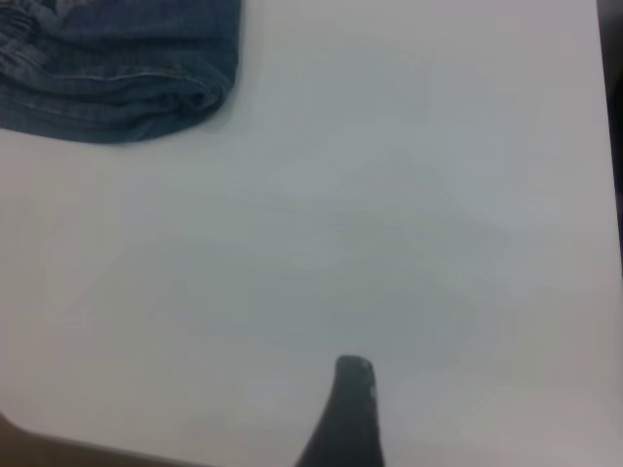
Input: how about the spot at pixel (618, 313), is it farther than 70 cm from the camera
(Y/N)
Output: N
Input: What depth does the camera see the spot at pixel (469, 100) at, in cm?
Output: approx. 53.1 cm
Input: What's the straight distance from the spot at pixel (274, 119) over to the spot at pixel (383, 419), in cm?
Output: approx. 26.7 cm
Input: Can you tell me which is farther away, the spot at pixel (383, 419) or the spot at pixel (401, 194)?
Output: the spot at pixel (401, 194)
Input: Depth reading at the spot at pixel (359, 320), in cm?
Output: approx. 43.8 cm
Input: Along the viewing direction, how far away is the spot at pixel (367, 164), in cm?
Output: approx. 49.9 cm
